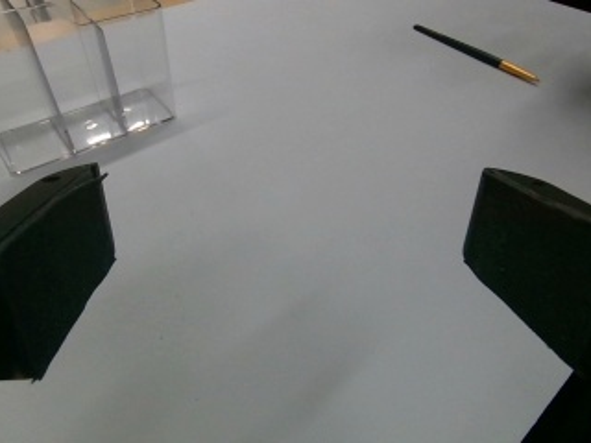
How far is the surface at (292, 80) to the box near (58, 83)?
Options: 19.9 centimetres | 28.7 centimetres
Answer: 19.9 centimetres
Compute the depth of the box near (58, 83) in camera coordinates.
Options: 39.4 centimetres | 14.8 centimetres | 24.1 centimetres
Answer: 24.1 centimetres
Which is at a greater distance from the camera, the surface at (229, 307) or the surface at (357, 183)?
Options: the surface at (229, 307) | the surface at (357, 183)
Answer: the surface at (357, 183)
